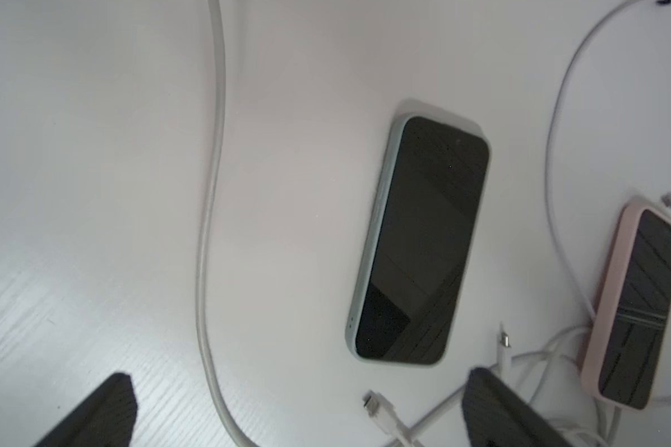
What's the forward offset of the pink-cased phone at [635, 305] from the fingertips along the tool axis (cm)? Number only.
16.6
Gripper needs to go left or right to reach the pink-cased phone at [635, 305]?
right
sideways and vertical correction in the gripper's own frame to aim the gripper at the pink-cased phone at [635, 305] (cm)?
27.2 right, 14.4 down
